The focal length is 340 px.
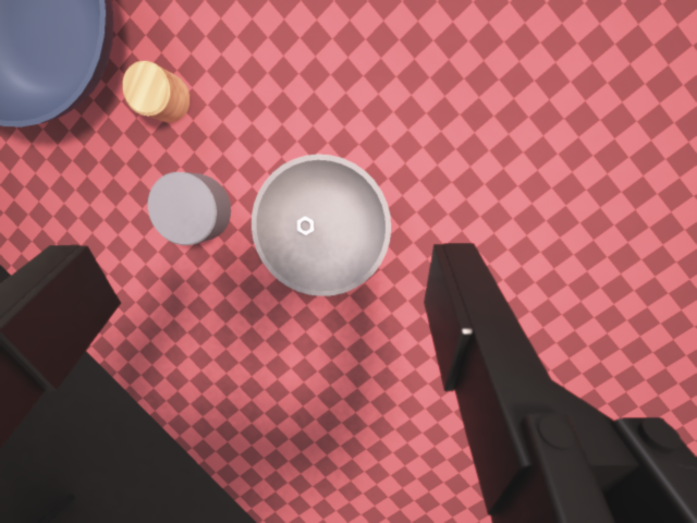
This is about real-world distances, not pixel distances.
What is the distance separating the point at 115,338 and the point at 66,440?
1738 millimetres

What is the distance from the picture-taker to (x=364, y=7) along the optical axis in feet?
0.62

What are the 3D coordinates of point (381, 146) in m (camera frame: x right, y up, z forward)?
(0.020, 0.068, 0.204)

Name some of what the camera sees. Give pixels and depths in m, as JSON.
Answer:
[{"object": "bowl", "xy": [338, 224], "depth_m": 0.212}, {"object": "cylinder", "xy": [188, 207], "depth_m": 0.202}, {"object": "nut", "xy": [301, 228], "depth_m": 0.210}]

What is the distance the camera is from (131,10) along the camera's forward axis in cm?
20.4

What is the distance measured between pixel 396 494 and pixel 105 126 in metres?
0.32

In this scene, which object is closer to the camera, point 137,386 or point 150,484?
point 137,386

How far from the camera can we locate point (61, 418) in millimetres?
1439

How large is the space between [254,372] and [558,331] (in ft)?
0.67

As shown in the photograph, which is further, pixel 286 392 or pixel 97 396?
pixel 97 396

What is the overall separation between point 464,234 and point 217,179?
0.16 m

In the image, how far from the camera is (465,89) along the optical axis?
0.19 m

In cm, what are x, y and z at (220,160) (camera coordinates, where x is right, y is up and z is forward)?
(-8.0, 6.3, 21.6)

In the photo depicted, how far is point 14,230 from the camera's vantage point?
241 millimetres

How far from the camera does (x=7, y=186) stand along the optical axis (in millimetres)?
235

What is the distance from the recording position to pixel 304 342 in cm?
23.4

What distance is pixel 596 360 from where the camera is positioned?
8.47 inches

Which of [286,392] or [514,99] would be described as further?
[286,392]
